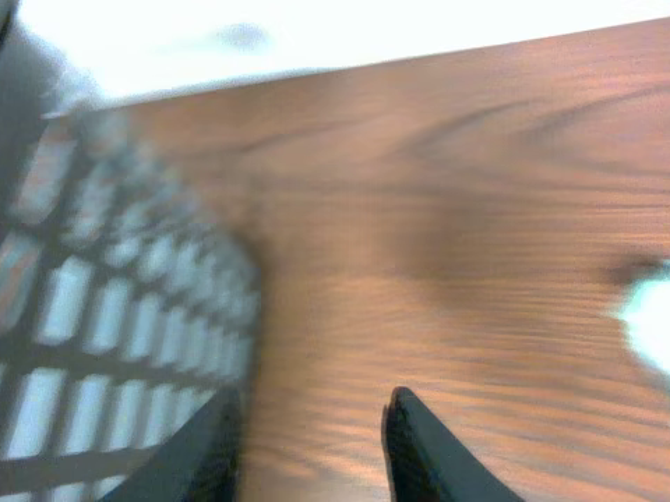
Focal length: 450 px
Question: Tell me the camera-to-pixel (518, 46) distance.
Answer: 38.6 centimeters

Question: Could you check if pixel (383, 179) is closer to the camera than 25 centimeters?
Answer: No

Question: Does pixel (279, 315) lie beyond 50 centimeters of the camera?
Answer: No

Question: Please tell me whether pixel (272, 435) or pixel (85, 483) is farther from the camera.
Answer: Pixel (272, 435)

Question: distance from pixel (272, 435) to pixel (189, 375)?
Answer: 10.6 centimeters

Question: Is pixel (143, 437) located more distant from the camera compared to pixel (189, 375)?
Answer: No

